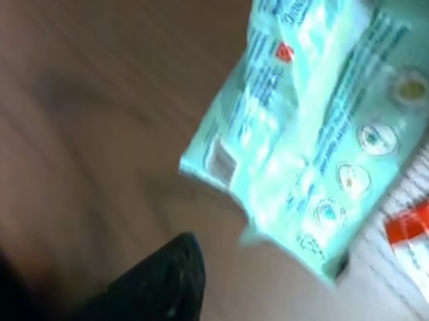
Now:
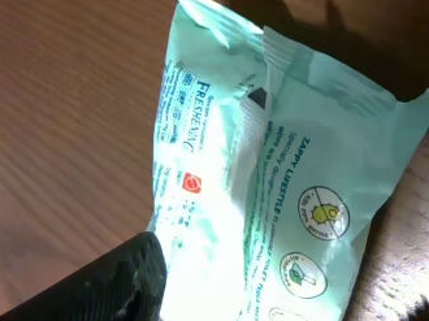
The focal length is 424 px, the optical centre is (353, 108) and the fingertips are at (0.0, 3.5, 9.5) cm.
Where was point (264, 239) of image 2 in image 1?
[345, 106]
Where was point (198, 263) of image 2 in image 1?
[277, 120]
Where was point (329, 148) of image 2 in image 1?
[423, 38]
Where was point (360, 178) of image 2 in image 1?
out of view
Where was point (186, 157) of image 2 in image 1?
[284, 29]
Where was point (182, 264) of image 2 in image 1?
[263, 119]
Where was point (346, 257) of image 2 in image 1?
[418, 129]
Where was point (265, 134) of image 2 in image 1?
[371, 18]
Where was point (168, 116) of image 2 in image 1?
out of view
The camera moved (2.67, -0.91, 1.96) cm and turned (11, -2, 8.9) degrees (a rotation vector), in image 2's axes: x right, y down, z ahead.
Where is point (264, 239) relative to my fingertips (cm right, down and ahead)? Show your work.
Match in image 1: (345, 106)
Lens distortion: small
With the camera's turn undone = (345, 106) rotated by (-11, 2, -8.9) degrees = (366, 188)
Parallax in x = 366 - 264 = 102 px
Pixels from centre = 366 - 353 = 13 px
Depth = (focal length * move right - pixels from centre * move ahead) / parallax = (424 * 2.67 - 13 * 1.96) / 102 = (1132.08 - 25.48) / 102 = 1106.6 / 102 = 10.8 cm
Right of the camera = (x - centre x) * depth / focal length = (264 - 353) * 10.8 / 424 = -2.3 cm
Down from the camera = (y - centre y) * depth / focal length = (239 - 108) * 10.8 / 424 = 3.3 cm
Offset = (right, down, depth) - fingertips = (-2.3, 3.3, 10.8) - (0.0, 3.5, 9.5) = (-2.3, -0.2, 1.3) cm
Between the fingers? maybe
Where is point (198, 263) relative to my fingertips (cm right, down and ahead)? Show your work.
Match in image 1: (277, 120)
Lens distortion: small
With the camera's turn undone = (277, 120) rotated by (-11, 2, -8.9) degrees = (300, 213)
Parallax in x = 300 - 198 = 102 px
Pixels from centre = 300 - 353 = -53 px
Depth = (focal length * move right - pixels from centre * move ahead) / parallax = (424 * 2.67 - (-53) * 1.96) / 102 = (1132.08 - (-103.88)) / 102 = 1235.96 / 102 = 12.1 cm
Right of the camera = (x - centre x) * depth / focal length = (198 - 353) * 12.1 / 424 = -4.4 cm
Down from the camera = (y - centre y) * depth / focal length = (263 - 108) * 12.1 / 424 = 4.4 cm
Offset = (right, down, depth) - fingertips = (-4.4, 4.4, 12.1) - (0.0, 3.5, 9.5) = (-4.4, 0.9, 2.6) cm
Between the fingers? no
